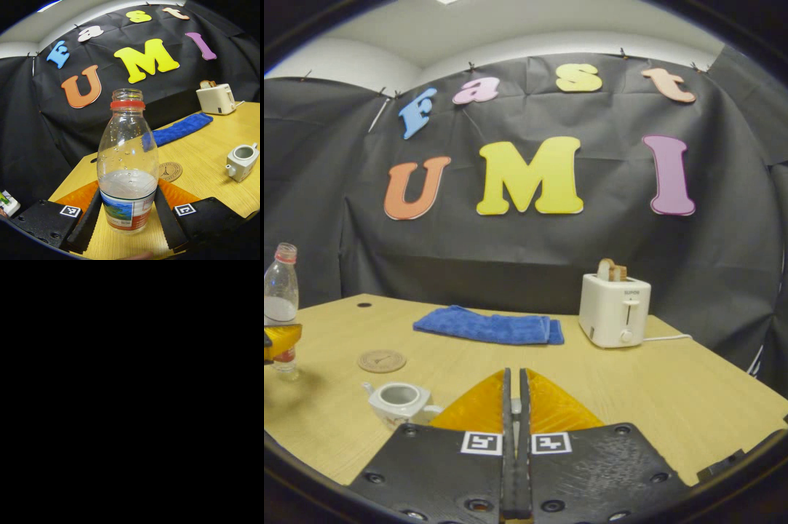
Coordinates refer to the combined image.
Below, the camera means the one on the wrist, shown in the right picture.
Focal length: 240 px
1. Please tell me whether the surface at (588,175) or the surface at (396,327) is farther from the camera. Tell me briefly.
That would be the surface at (588,175).
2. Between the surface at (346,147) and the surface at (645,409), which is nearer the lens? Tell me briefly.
That's the surface at (645,409).
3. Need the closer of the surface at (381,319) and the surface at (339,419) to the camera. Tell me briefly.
The surface at (339,419), by the look of it.
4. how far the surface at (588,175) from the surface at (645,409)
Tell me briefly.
I'd say 709 mm.
